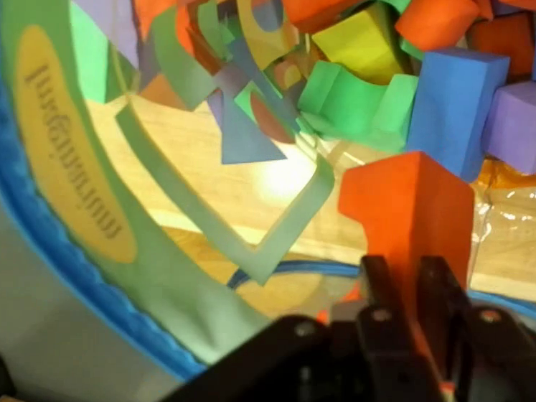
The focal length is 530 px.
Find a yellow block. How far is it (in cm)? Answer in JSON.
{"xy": [354, 42], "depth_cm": 32.7}
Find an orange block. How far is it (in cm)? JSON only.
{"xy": [440, 13], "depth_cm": 28.9}
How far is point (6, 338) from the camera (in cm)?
258.8
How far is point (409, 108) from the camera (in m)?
0.320
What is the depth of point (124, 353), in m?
2.327
